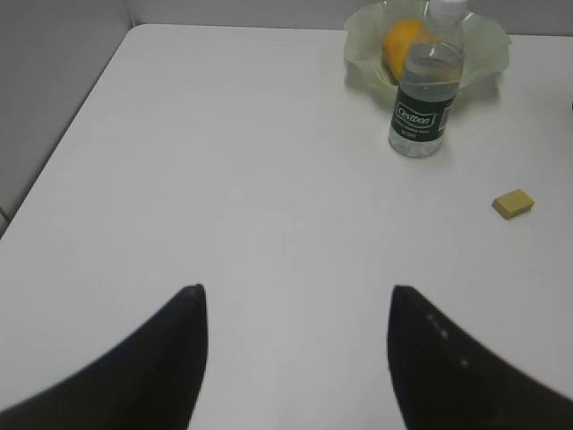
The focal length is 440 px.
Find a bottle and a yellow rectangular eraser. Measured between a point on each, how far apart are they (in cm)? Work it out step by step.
Bottle: pixel (428, 87), depth: about 42.9 cm
Yellow rectangular eraser: pixel (516, 202), depth: about 43.4 cm
Gap in the image plane: about 14.1 cm
Depth gap = 43.4 - 42.9 = 0.5 cm
Straight-line distance = sqrt(gap in the image plane^2 + depth gap^2) = sqrt(14.1^2 + 0.5^2) = 14.1 cm
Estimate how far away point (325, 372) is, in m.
0.34
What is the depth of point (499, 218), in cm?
43.5
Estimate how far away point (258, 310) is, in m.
0.37
